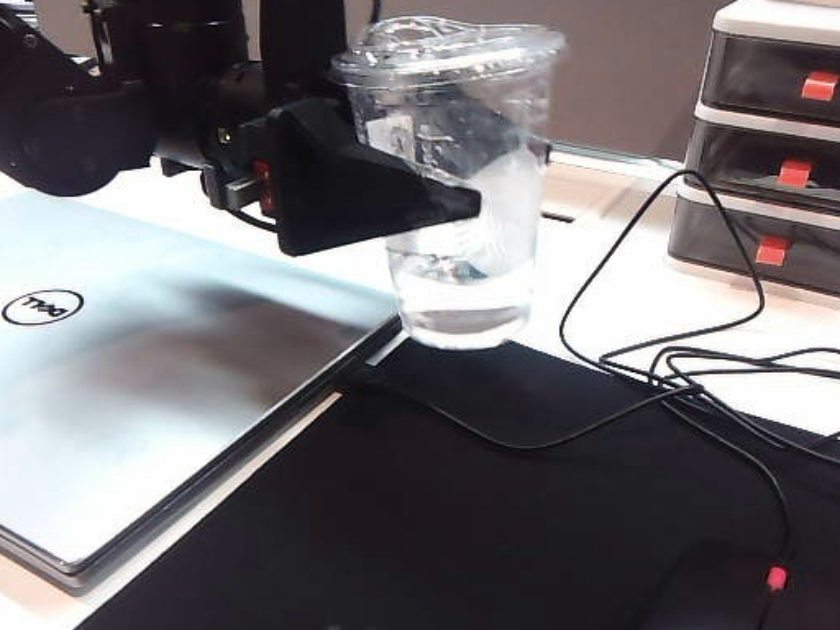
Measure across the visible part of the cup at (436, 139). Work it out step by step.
Physical size ≈ 13.2 cm
Edges: (412, 337), (452, 21)
Size in pixels = √((452 − 412)² + (337 − 21)²) = 319 px
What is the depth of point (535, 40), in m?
0.276
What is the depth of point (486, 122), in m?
0.276
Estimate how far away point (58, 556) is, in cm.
25.8
